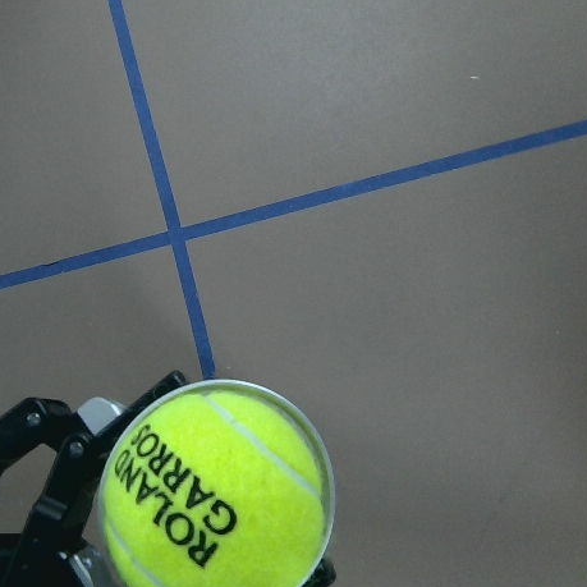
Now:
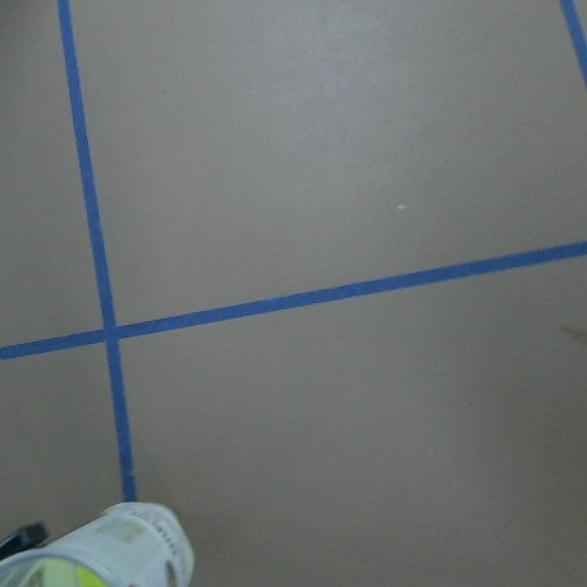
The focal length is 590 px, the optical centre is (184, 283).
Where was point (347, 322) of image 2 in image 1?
[426, 202]
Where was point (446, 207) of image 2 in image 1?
[523, 73]
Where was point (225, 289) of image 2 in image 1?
[293, 179]
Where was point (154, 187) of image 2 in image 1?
[207, 79]
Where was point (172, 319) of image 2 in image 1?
[239, 215]
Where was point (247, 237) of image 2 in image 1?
[312, 123]
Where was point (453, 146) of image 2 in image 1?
[525, 8]
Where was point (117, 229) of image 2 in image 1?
[171, 127]
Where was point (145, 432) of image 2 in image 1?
[221, 334]
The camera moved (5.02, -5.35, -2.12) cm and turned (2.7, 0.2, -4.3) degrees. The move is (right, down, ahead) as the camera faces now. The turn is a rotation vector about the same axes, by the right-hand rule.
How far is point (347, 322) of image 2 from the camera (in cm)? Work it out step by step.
In image 1: (426, 202)
Lens distortion: small
With the camera's turn undone = (426, 202) rotated by (-2.7, -0.2, 4.3) degrees = (427, 248)
Disparity in x = 427 - 347 = 80 px
Pixels from centre = 427 - 184 = 243 px
Depth = (focal length · move right - pixels from centre · move ahead) / disparity = (590 · 5.02 - 243 · (-2.12)) / 80 = (2961.8 - (-515.16)) / 80 = 3476.96 / 80 = 43.5 cm
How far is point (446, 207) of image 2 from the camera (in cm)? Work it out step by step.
In image 1: (523, 73)
Lens distortion: small
With the camera's turn undone = (523, 73) rotated by (-2.7, -0.2, 4.3) degrees = (529, 130)
Disparity in x = 529 - 446 = 83 px
Pixels from centre = 529 - 184 = 345 px
Depth = (focal length · move right - pixels from centre · move ahead) / disparity = (590 · 5.02 - 345 · (-2.12)) / 83 = (2961.8 - (-731.4)) / 83 = 3693.2 / 83 = 44.5 cm
